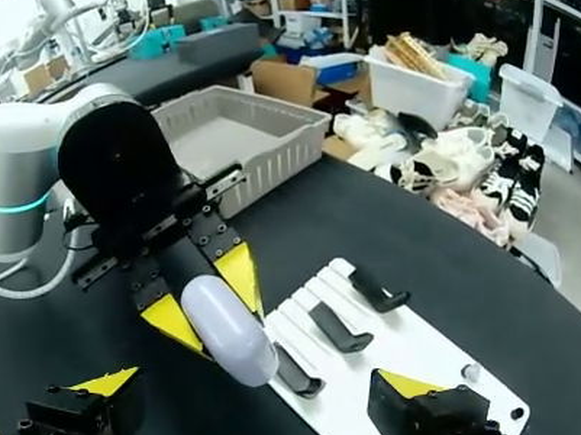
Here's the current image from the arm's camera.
(1) Need to know how long the case at <226, 326> is before moving on. I need it in centimetres.
Solution: ~5.4 centimeters
